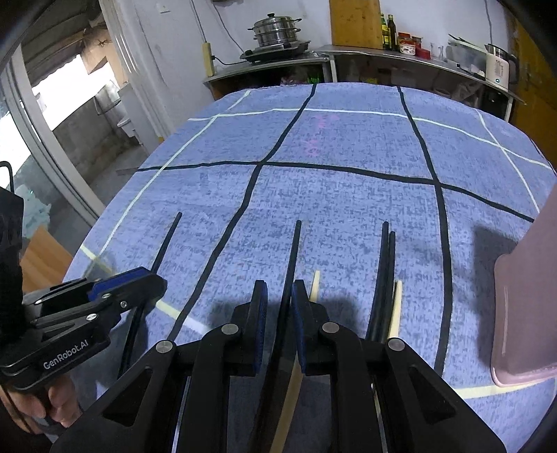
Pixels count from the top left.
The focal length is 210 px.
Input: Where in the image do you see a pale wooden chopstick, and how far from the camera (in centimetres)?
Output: (315, 285), 12.4cm
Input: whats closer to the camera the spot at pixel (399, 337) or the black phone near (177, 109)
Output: This photo doesn't show any black phone.
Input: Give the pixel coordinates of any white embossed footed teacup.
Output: I can't find the white embossed footed teacup in this picture.
